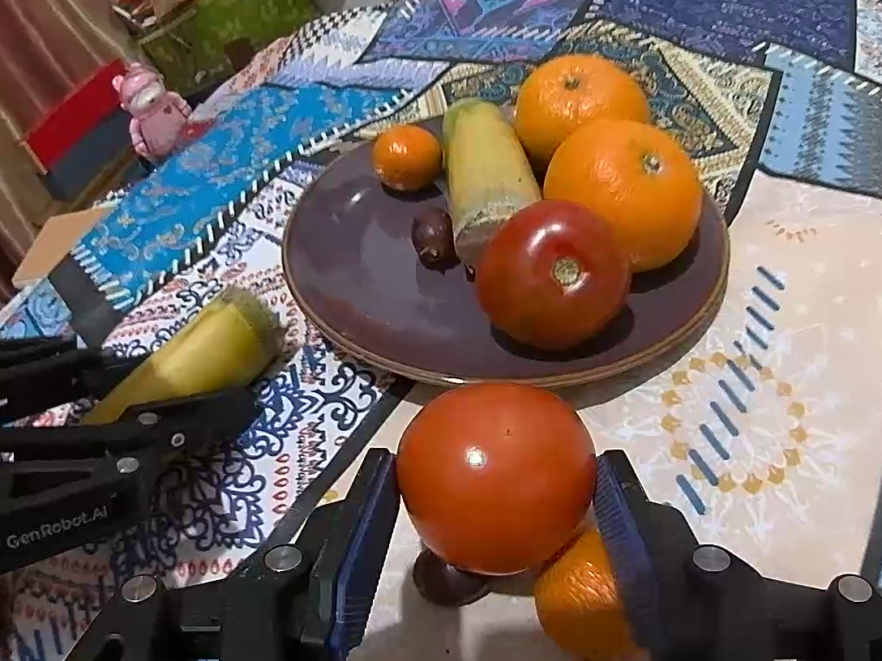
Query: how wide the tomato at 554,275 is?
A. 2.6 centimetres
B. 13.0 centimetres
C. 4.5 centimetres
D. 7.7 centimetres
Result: C.
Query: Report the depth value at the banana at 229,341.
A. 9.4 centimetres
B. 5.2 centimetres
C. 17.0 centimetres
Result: C.
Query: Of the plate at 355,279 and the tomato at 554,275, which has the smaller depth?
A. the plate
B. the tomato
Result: B.
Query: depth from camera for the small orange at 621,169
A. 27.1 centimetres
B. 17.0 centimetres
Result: B.
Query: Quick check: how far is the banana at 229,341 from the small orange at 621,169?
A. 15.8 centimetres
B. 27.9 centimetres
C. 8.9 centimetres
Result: A.
